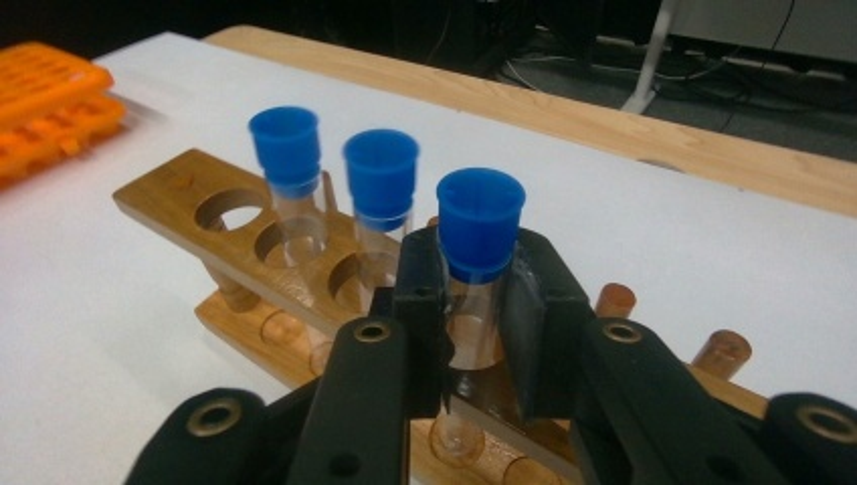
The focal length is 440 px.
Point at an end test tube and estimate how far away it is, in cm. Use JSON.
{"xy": [283, 126], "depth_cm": 10.5}
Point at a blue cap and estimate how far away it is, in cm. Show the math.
Pixel: (480, 195)
Endpoints: (481, 168), (481, 281)
Span in the image = 281 - 168 = 113 px
True span ≈ 1.9 cm
Depth = focal length × true span / span in the image = 440 × 1.9 / 113 = 7.4 cm
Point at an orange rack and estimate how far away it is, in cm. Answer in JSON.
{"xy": [61, 114], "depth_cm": 32.0}
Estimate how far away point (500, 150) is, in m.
0.310
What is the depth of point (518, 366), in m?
0.079
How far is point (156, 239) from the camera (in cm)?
26.3
